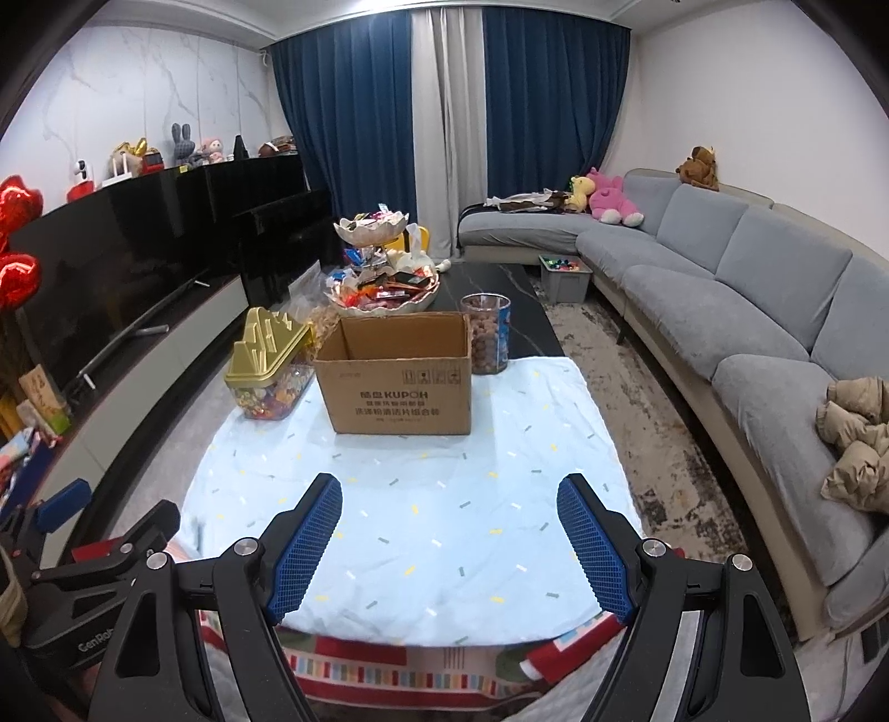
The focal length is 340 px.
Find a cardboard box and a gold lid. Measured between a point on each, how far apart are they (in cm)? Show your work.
Cardboard box: pixel (396, 374), depth: about 47.9 cm
Gold lid: pixel (273, 337), depth: about 58.6 cm
Difference across the image: about 27.0 cm
Depth difference = 58.6 - 47.9 = 10.7 cm
Straight-line distance = sqrt(difference across the image^2 + depth difference^2) = sqrt(27.0^2 + 10.7^2) = 29.0 cm
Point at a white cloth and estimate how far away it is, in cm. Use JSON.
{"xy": [458, 121], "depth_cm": 214.8}
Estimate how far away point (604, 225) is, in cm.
195.4
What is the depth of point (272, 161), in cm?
191.5
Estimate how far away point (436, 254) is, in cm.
272.5
